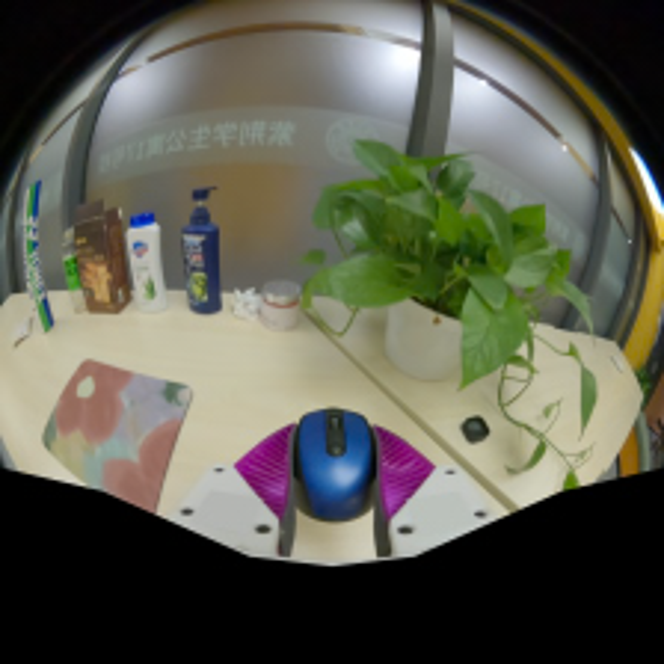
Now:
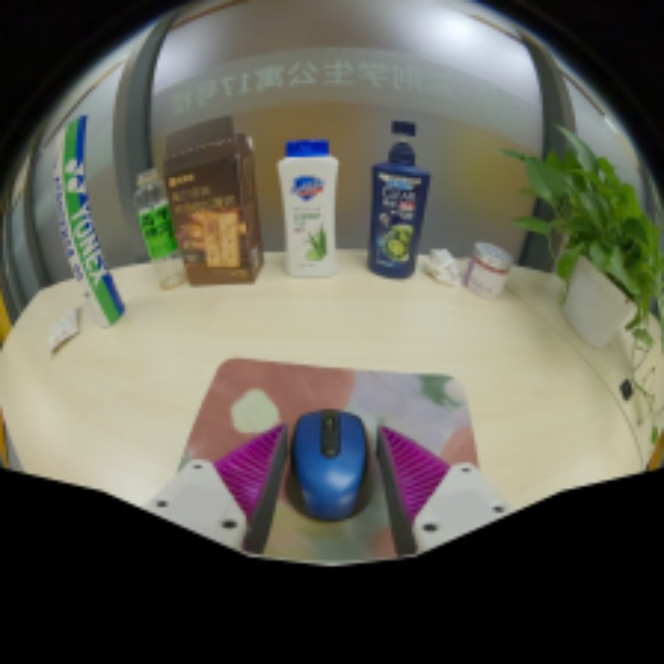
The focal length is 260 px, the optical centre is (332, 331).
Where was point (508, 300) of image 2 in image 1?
[303, 333]
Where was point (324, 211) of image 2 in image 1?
[151, 265]
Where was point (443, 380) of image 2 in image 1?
[180, 387]
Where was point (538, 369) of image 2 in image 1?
[286, 392]
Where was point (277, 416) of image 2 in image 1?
[93, 391]
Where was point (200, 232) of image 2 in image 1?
[90, 277]
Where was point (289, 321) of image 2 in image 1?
[121, 341]
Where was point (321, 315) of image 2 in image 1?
[139, 338]
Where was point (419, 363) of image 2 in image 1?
[174, 374]
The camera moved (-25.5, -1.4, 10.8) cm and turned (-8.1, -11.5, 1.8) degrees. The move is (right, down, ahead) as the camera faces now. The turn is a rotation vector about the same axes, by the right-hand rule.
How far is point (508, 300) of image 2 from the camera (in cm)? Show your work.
Match in image 1: (303, 333)
Lens distortion: too large to triangulate
Estimated depth: about 35.9 cm
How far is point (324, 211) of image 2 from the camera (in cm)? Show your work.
Match in image 1: (151, 265)
Lens distortion: too large to triangulate
Estimated depth: about 32.2 cm
